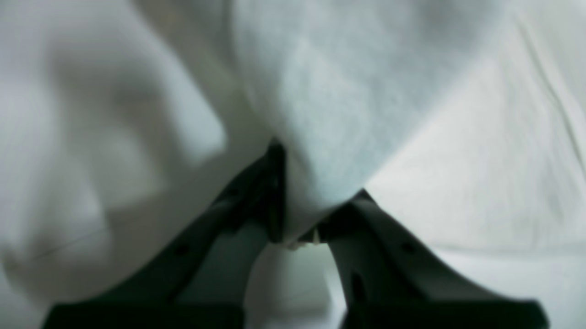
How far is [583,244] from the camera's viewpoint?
0.516 feet

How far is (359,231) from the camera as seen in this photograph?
0.244 ft

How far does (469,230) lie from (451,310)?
0.476 ft

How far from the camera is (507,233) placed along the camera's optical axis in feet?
0.517

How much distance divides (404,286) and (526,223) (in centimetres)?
16.2

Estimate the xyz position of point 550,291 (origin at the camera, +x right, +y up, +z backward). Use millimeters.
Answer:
(158, -78, -152)

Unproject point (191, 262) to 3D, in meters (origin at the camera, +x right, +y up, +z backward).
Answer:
(-0.025, -0.022, -0.057)

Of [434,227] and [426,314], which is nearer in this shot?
[426,314]

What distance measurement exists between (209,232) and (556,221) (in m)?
0.212

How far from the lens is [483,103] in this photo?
0.164 metres

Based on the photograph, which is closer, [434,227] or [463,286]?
[463,286]

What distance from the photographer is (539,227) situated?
0.517 ft

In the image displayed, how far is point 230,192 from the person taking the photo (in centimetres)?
8.4

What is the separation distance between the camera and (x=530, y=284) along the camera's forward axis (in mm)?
152

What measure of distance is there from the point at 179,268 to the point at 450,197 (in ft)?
0.527

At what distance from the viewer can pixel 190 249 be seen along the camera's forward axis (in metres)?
0.061

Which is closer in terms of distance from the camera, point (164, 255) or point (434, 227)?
point (164, 255)

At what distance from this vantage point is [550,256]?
0.156 meters

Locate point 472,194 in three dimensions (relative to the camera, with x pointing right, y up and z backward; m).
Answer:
(0.112, -0.018, -0.159)

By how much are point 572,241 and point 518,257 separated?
0.039 meters

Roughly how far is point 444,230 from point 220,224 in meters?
0.146
